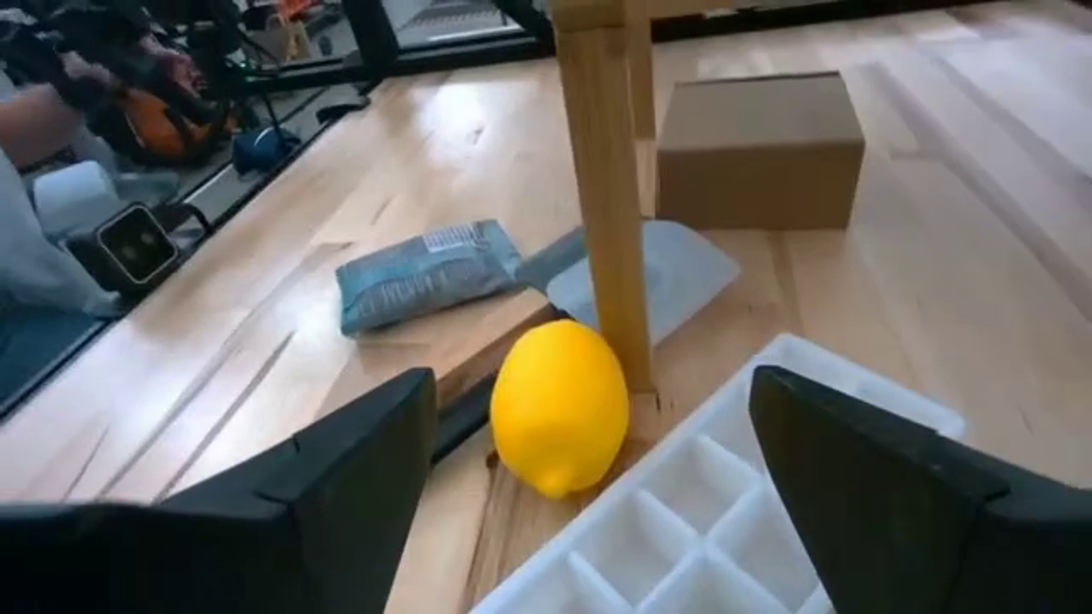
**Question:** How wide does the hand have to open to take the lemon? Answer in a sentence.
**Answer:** That'd be about 0.052m.

